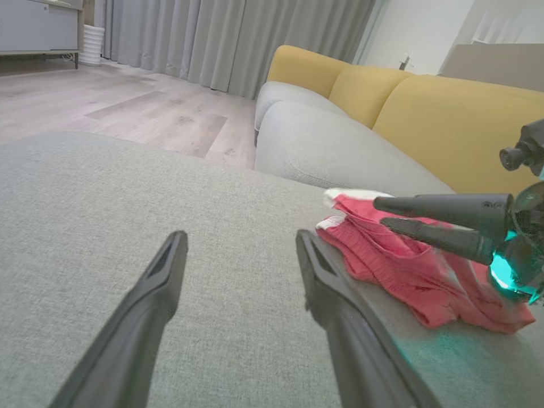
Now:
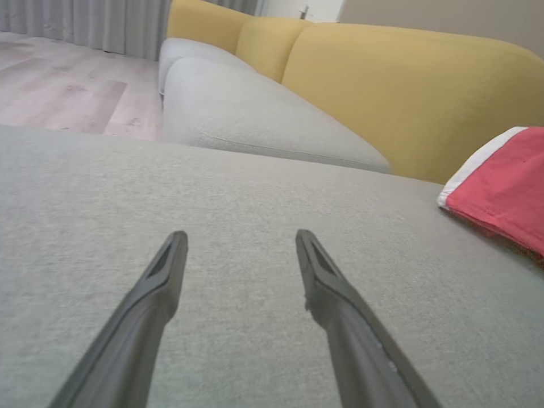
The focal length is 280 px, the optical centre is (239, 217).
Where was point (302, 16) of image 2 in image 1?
[402, 66]
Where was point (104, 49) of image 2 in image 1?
[211, 87]
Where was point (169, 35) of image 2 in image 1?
[270, 79]
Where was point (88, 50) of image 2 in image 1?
[198, 87]
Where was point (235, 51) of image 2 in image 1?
[329, 96]
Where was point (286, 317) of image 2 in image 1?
hidden
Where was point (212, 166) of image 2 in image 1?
[310, 197]
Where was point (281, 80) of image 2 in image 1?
[372, 126]
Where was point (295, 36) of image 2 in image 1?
[391, 86]
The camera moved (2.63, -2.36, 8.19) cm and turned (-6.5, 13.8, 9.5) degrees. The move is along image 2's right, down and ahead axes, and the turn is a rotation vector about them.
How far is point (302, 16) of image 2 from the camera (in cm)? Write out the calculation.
Match in image 1: (402, 66)
Lens distortion: small
Without the rotation = (402, 66) rotated by (6.5, -13.8, -9.5) degrees = (302, 20)
Shift in y = 20 - 16 = 4 px, too small to triangulate
Depth ≈ 203.2 cm
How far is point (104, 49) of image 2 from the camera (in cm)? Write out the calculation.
Match in image 1: (211, 87)
Lens distortion: small
Without the rotation = (211, 87) rotated by (6.5, -13.8, -9.5) degrees = (108, 49)
Shift in x = 108 - 104 = 4 px, too small to triangulate
Depth ≈ 297.9 cm
